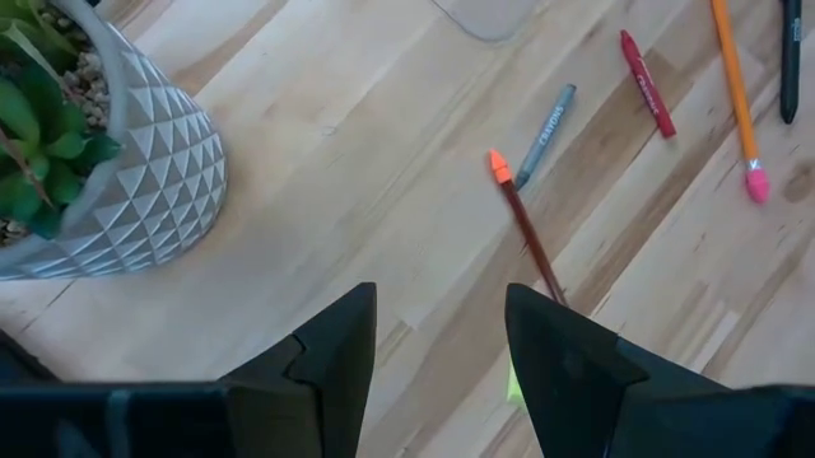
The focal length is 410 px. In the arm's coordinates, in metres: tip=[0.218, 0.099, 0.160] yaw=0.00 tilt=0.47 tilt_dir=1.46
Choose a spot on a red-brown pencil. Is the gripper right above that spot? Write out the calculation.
Red-brown pencil: pixel (531, 237)
Where the gripper would land: (412, 290)
Offset right in the image ≈ 0.084 m
Offset up in the image ≈ 0.037 m
Image right, in the arm's axes = (cos(yaw), sin(yaw)) = (cos(0.00), sin(0.00)) = (1.000, 0.000)
Image up, in the arm's axes = (-sin(yaw), cos(yaw)) = (0.000, 1.000)
Move = offset right × image right + offset up × image up = 0.084 × (1.000, 0.000) + 0.037 × (0.000, 1.000) = (0.084, 0.037) m
New position = tip + move = (0.218, 0.099) + (0.084, 0.037) = (0.302, 0.136) m
Distance to move = √(0.084² + 0.037²) = 0.092 m
Lined up (within 0.02 m)? 0.092 ≥ 0.02, so no
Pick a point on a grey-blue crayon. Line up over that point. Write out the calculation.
Grey-blue crayon: pixel (545, 127)
Where the gripper would land: (412, 290)
Offset right in the image ≈ 0.096 m
Offset up in the image ≈ 0.116 m
Image right, in the arm's axes = (cos(yaw), sin(yaw)) = (cos(0.00), sin(0.00)) = (1.000, 0.000)
Image up, in the arm's axes = (-sin(yaw), cos(yaw)) = (0.000, 1.000)
Move = offset right × image right + offset up × image up = 0.096 × (1.000, 0.000) + 0.116 × (0.000, 1.000) = (0.096, 0.116) m
New position = tip + move = (0.218, 0.099) + (0.096, 0.116) = (0.314, 0.215) m
Distance to move = √(0.096² + 0.116²) = 0.151 m
Lined up before the move (within 0.02 m)? 0.151 ≥ 0.02, so no
